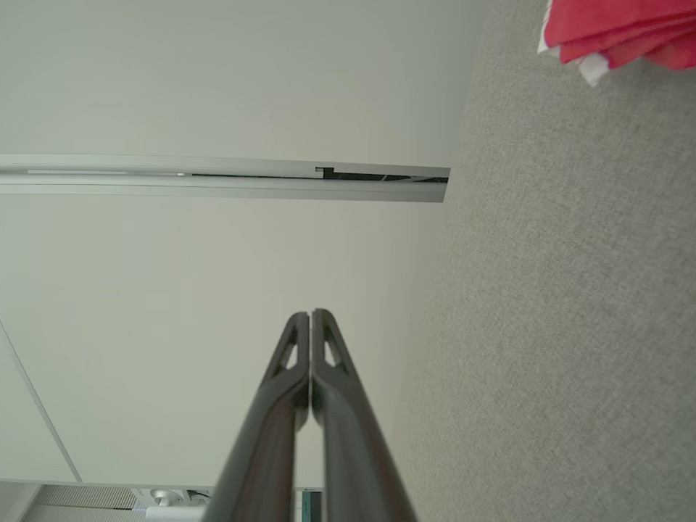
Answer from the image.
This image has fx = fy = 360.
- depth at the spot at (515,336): 22.6 centimetres
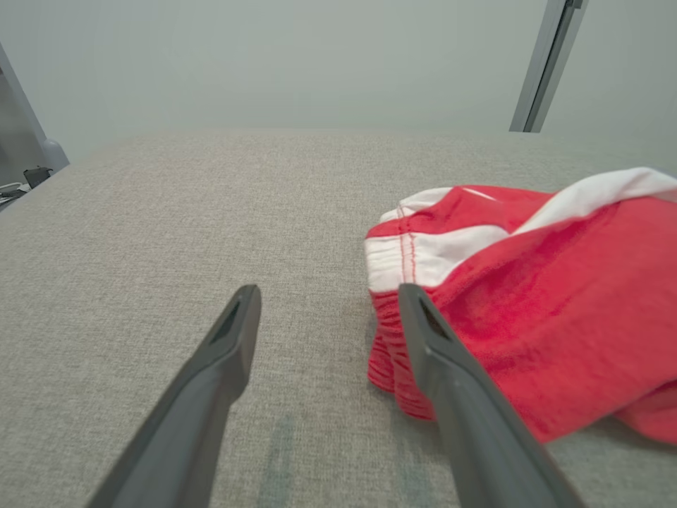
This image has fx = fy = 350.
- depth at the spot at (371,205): 26.1 centimetres
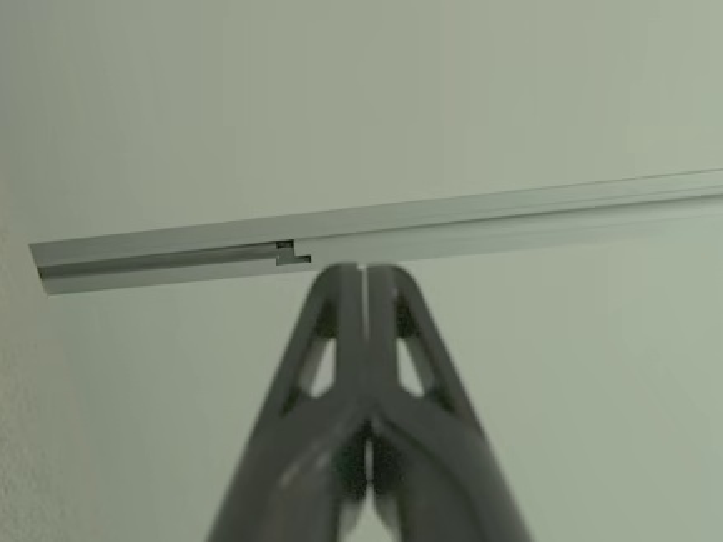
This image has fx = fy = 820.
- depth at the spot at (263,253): 80.5 centimetres
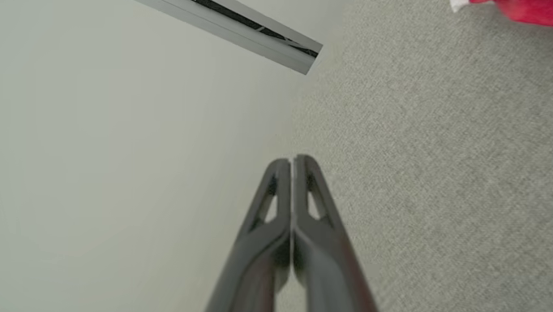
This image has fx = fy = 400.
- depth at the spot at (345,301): 6.5 centimetres
